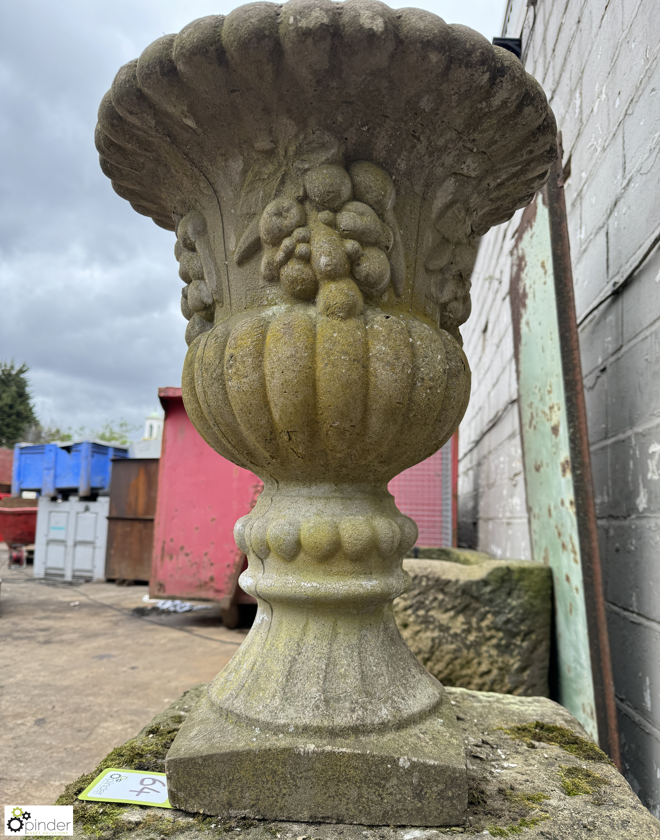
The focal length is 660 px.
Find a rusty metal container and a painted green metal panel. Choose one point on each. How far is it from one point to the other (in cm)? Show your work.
Rusty metal container: at (198, 516), depth: about 432.4 cm
Painted green metal panel: at (548, 453), depth: about 216.0 cm
Gap in the image plane: about 166.5 cm
Depth gap = 432.4 - 216.0 = 216.4 cm
Distance = sqrt(gap in the image plane^2 + depth gap^2) = sqrt(166.5^2 + 216.4^2) = 273.0 cm
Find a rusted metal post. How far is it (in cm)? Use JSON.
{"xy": [580, 460], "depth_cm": 195.2}
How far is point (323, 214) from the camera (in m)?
1.435
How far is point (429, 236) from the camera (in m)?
1.545
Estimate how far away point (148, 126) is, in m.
1.494
